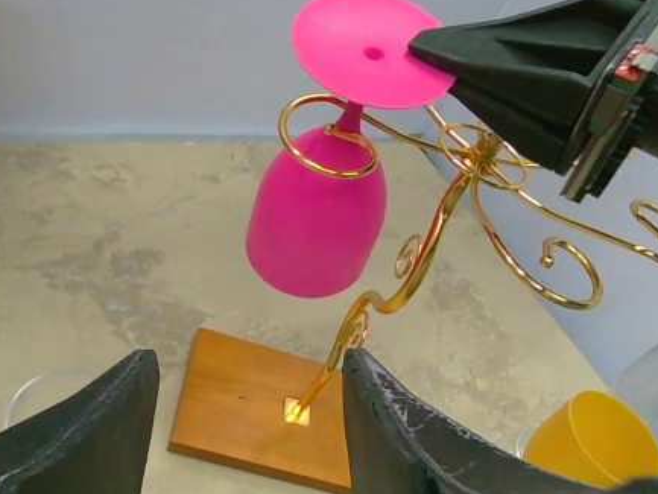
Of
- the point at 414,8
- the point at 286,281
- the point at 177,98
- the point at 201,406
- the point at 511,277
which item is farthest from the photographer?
the point at 511,277

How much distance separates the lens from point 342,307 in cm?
67.6

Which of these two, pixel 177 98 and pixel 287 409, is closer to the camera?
pixel 287 409

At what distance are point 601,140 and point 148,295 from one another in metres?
0.450

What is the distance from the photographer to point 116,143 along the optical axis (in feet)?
2.319

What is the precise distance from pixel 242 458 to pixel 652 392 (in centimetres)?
36.1

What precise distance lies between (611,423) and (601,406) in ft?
0.057

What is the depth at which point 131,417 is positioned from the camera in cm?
11.6

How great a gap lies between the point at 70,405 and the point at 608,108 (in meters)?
0.212

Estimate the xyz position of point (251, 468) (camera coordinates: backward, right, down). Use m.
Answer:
(-0.490, -0.066, 0.187)

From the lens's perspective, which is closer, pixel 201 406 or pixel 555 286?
pixel 201 406

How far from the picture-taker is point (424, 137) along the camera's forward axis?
1053 millimetres

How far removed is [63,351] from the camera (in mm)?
498

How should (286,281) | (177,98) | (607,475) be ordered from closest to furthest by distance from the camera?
(286,281) → (607,475) → (177,98)

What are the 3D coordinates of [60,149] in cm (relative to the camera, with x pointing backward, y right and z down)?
(-66.1, -31.1, -11.2)

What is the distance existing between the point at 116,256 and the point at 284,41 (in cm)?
36.0

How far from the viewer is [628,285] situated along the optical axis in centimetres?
78.6

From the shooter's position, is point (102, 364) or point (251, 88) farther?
point (251, 88)

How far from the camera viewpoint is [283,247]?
1.100ft

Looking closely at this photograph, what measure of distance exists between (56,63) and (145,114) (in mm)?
131

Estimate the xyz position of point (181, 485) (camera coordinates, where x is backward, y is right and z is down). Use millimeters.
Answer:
(-465, -119, 193)

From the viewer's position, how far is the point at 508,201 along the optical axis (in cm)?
91.7

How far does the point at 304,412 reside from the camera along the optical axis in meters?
0.536
